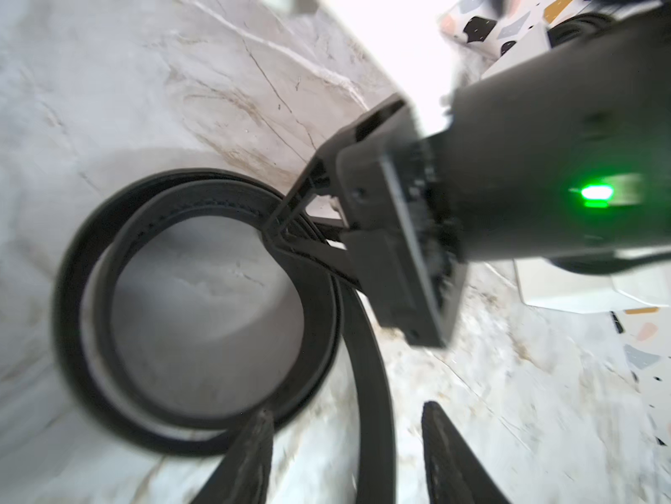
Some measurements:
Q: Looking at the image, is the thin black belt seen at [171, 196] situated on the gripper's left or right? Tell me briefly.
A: Left, that's it.
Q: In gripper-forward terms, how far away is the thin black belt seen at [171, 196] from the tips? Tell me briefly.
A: That'd be 2.8 in.
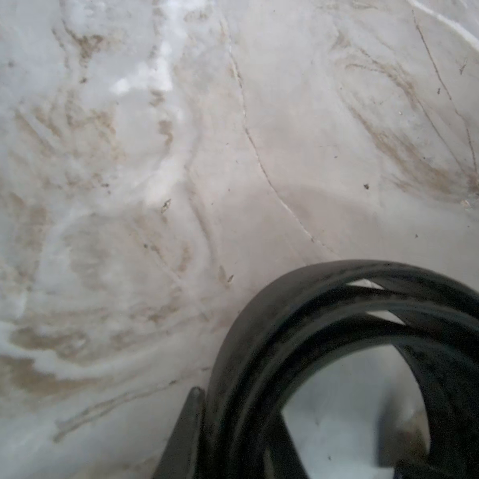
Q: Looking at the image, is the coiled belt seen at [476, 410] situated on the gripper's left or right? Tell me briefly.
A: Right, that's it.
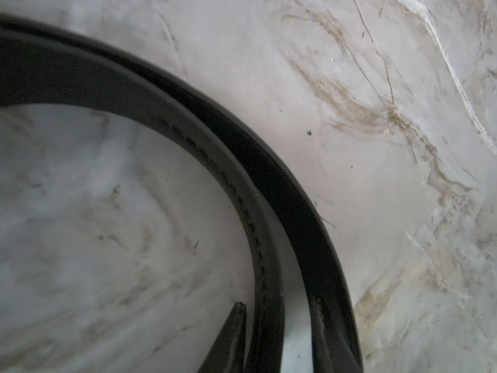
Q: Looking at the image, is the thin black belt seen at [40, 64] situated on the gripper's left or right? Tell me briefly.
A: Left, that's it.
